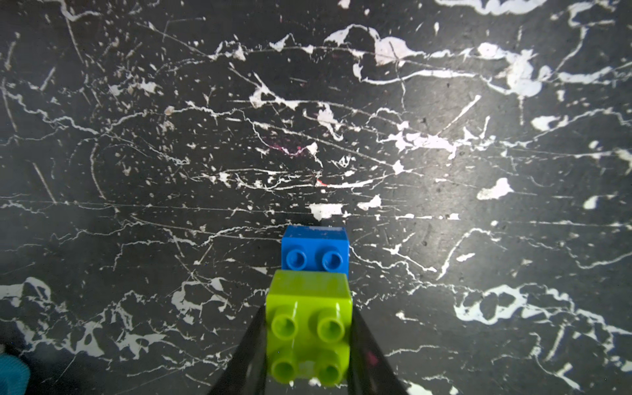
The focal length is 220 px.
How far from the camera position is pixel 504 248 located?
0.135 m

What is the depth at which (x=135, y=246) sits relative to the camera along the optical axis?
15.0 cm

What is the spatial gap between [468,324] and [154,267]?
0.212 m

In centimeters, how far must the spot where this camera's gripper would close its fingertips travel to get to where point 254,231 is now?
6.5

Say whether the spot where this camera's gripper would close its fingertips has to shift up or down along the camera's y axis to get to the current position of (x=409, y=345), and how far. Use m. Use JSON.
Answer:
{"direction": "down", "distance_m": 0.045}

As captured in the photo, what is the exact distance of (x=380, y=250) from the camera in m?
0.140

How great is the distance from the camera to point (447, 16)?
118mm

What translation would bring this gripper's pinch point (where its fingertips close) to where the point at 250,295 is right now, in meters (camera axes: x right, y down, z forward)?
(-0.040, 0.014, 0.055)

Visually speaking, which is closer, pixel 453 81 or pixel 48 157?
pixel 453 81

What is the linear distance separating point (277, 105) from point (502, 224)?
0.493ft

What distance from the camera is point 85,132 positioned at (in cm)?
14.0

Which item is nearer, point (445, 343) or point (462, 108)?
point (462, 108)

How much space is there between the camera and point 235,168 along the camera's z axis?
13.7 centimetres

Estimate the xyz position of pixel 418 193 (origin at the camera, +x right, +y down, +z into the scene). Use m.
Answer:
(0.066, 0.000, 0.133)

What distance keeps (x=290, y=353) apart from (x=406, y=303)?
95mm

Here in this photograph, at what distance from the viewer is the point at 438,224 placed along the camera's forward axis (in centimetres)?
13.5

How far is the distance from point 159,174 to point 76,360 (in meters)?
0.156

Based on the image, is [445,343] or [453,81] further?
[445,343]

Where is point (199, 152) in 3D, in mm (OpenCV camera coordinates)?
(-68, -24, 137)

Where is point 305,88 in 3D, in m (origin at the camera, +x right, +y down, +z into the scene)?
(-0.002, -0.057, 0.128)

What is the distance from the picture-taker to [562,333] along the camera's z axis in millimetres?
141

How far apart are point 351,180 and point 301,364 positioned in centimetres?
9.0

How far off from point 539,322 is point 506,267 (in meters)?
0.042

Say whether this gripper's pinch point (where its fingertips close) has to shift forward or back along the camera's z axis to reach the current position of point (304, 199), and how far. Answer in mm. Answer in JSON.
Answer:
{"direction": "forward", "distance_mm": 42}

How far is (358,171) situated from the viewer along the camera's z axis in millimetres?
133
